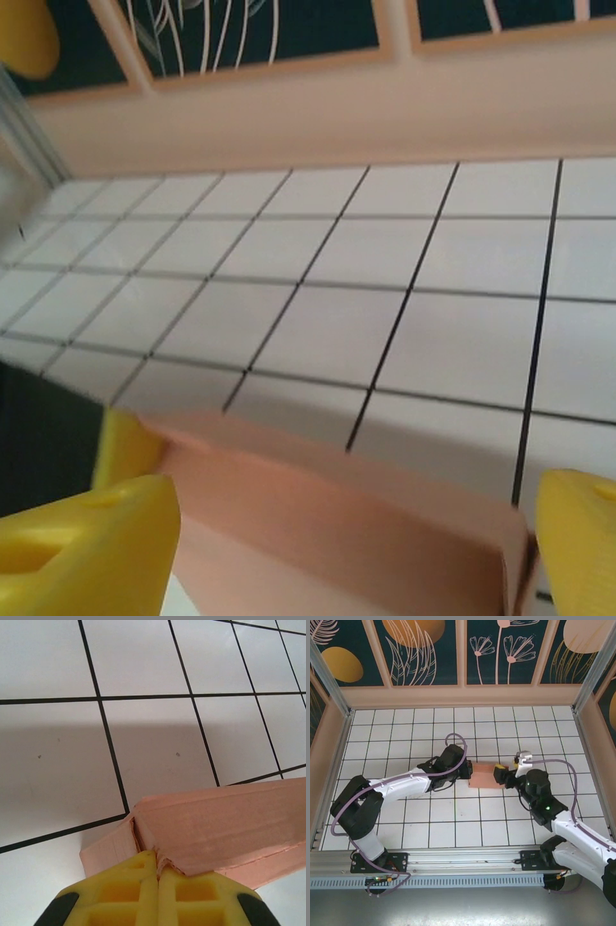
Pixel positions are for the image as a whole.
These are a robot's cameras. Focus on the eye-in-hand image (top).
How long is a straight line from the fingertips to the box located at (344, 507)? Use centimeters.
Around 8.5 cm.
